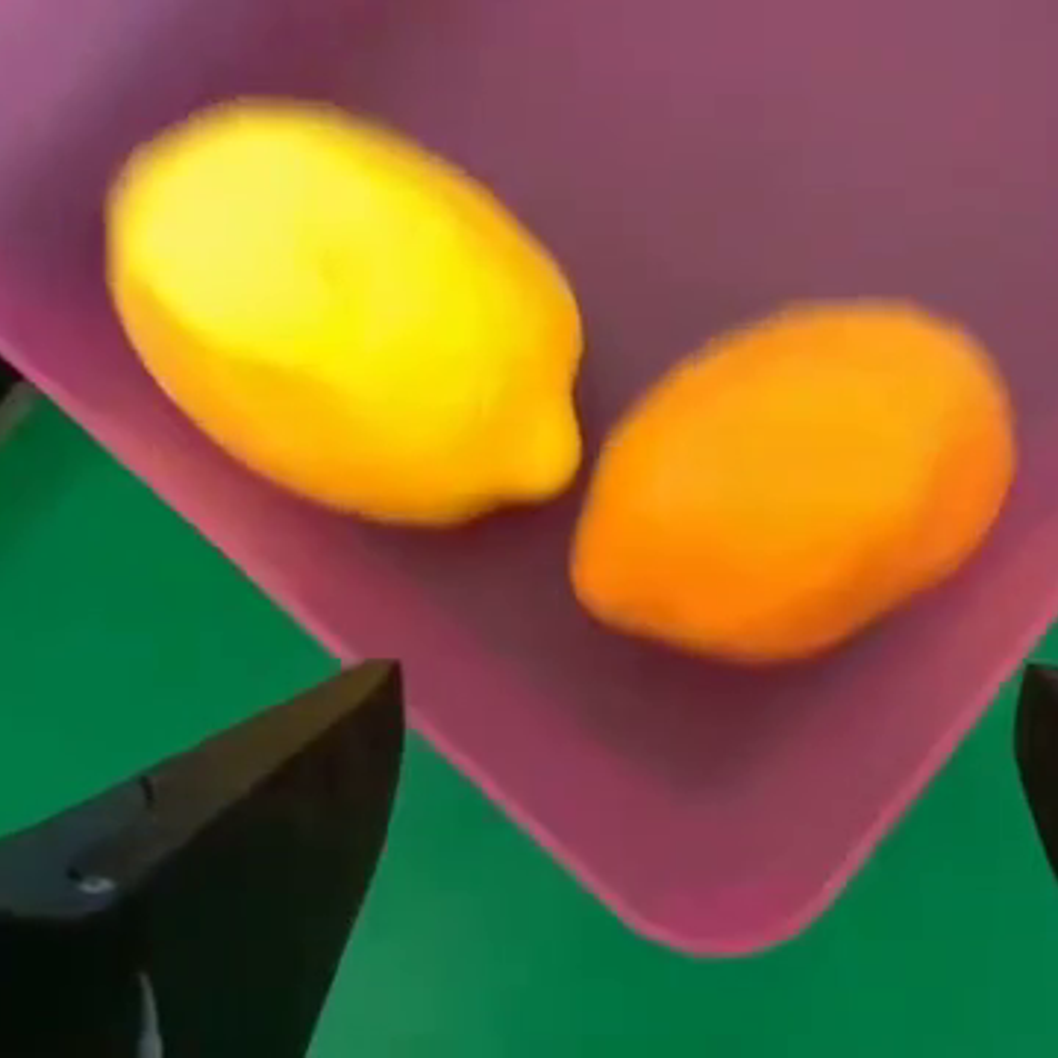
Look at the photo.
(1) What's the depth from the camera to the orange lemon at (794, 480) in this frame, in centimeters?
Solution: approximately 15 centimeters
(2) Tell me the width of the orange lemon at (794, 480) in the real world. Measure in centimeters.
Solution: approximately 6 centimeters
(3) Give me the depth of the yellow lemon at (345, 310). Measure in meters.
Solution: approximately 0.15 meters
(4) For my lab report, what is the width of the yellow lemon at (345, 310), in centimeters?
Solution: approximately 6 centimeters
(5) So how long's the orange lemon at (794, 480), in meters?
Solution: approximately 0.08 meters
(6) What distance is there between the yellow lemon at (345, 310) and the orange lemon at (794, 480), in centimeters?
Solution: approximately 8 centimeters
